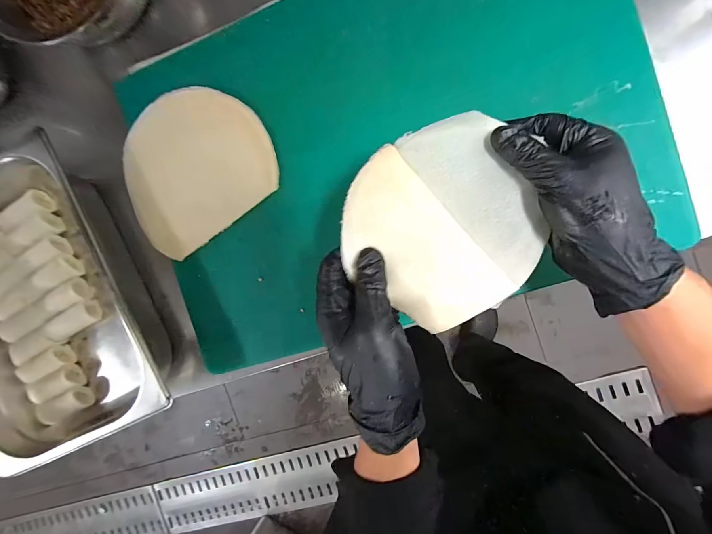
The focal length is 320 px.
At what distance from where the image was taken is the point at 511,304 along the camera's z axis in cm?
116.8

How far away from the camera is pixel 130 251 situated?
403mm

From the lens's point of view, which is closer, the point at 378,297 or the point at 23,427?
the point at 378,297

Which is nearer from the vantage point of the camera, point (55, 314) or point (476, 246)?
point (476, 246)

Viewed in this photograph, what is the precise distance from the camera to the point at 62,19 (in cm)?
37.6

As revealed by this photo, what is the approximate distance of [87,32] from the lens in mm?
357

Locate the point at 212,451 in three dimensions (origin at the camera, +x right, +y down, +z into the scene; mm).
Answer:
(-630, 813, 1428)

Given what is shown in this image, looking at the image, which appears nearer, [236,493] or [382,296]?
[382,296]

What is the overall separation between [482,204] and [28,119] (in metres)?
0.59

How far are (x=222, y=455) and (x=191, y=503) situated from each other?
260mm

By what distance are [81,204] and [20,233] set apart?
13.2cm

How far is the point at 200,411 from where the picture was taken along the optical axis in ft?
4.67

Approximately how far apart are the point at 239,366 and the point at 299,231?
15.8cm

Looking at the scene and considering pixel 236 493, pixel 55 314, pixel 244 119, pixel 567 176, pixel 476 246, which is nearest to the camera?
pixel 567 176

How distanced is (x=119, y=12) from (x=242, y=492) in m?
1.64

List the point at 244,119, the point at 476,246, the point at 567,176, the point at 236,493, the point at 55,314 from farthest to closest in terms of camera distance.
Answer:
the point at 236,493
the point at 55,314
the point at 244,119
the point at 476,246
the point at 567,176

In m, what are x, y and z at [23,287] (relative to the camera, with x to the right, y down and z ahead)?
(-0.402, 0.025, 0.392)

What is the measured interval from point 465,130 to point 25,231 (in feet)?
1.73

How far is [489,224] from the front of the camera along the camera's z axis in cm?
25.8

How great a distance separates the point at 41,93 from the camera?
17.82 inches

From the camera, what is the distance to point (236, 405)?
1.37m

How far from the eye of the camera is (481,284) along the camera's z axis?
24.8 centimetres

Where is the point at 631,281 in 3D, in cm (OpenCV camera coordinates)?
(17.5, 0.9, 20.6)
